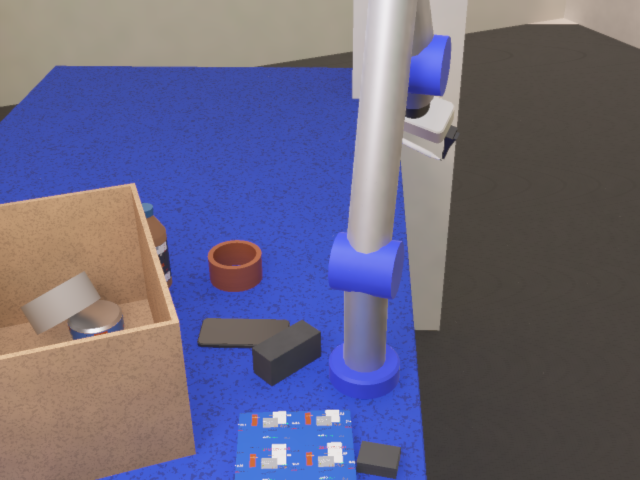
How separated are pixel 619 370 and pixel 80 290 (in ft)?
5.700

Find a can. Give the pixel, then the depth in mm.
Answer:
(96, 320), 1260 mm

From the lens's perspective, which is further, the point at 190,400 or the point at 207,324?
the point at 207,324

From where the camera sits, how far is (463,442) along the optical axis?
213.2 cm

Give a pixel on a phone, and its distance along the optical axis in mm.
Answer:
[238,332], 1278 mm

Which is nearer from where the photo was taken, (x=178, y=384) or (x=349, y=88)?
(x=178, y=384)

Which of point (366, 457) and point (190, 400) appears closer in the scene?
point (366, 457)

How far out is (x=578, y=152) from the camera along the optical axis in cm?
363.2

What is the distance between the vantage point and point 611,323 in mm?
2562

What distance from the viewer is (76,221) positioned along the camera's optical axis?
1254 mm

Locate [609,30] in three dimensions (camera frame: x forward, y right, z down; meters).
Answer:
(5.045, 1.818, -1.315)

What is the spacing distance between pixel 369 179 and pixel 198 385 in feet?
1.344

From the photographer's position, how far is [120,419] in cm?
99.9

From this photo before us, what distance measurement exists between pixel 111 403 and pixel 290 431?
24.4 cm

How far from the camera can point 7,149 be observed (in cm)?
189.0

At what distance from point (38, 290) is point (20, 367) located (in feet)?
1.309

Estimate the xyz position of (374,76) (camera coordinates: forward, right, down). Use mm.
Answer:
(999, 68, -203)

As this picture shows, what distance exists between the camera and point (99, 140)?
192.8cm

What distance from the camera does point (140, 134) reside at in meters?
1.956
